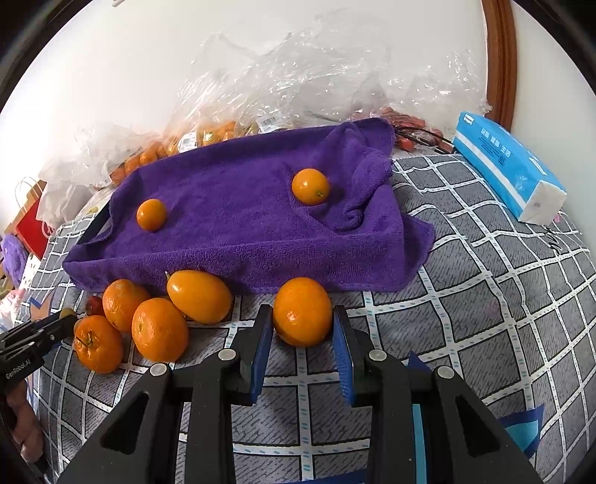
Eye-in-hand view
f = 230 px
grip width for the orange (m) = 0.029
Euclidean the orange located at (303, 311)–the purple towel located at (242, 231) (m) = 0.106
